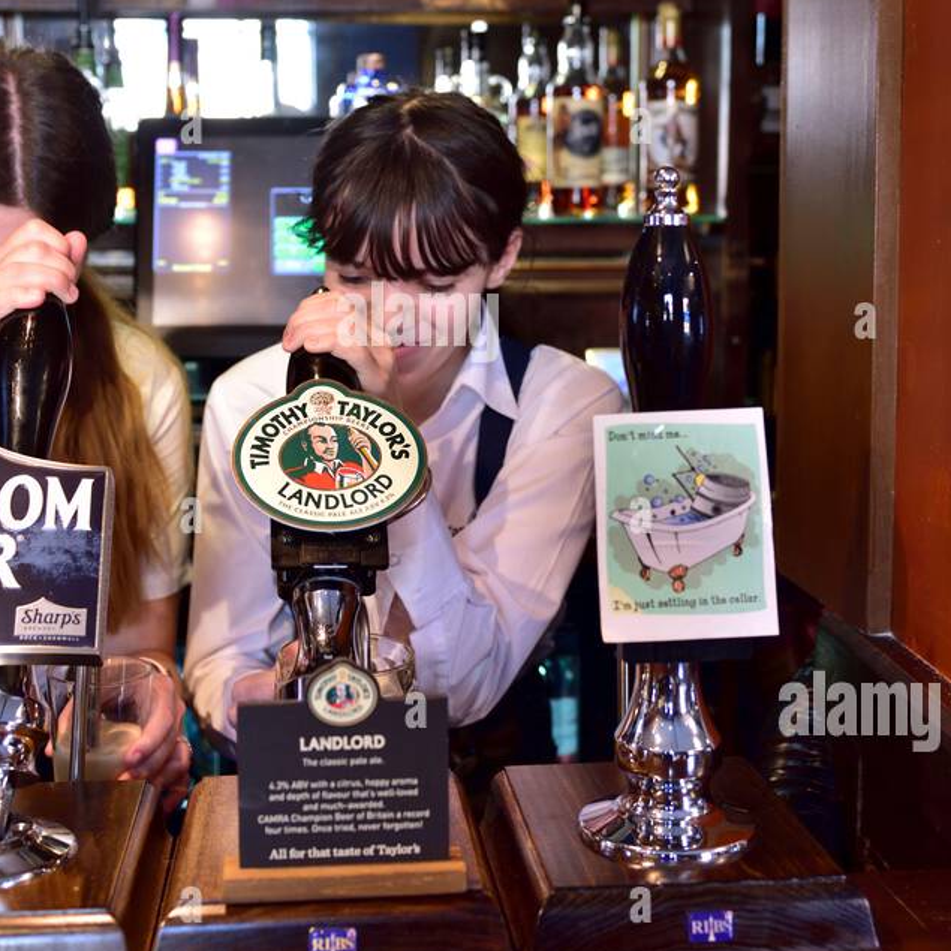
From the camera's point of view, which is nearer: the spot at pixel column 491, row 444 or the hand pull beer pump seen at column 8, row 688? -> hand pull beer pump seen at column 8, row 688
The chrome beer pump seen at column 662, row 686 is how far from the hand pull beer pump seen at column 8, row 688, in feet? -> 1.1
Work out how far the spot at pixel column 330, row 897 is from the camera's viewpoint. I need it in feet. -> 3.8
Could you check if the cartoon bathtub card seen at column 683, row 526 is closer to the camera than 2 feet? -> no
